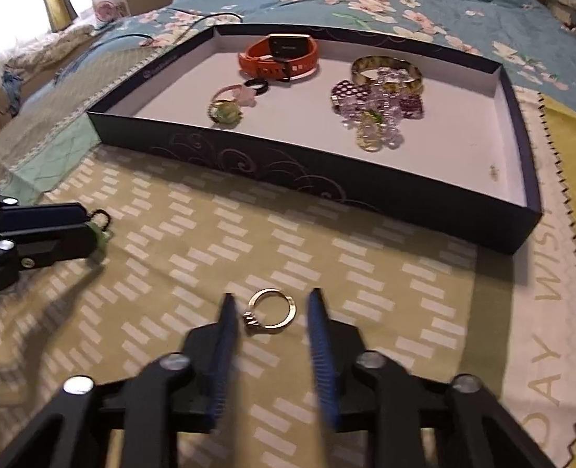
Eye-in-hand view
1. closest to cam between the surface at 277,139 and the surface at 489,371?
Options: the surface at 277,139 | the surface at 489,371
the surface at 489,371
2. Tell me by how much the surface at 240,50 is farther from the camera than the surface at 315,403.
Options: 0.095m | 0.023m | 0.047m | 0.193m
0.193m
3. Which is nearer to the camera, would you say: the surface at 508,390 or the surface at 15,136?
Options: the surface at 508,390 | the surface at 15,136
the surface at 508,390
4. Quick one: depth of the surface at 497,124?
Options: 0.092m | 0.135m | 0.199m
0.199m
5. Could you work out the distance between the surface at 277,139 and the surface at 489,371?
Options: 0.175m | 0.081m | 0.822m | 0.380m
0.175m
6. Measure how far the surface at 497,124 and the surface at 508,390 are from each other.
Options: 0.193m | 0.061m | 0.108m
0.193m
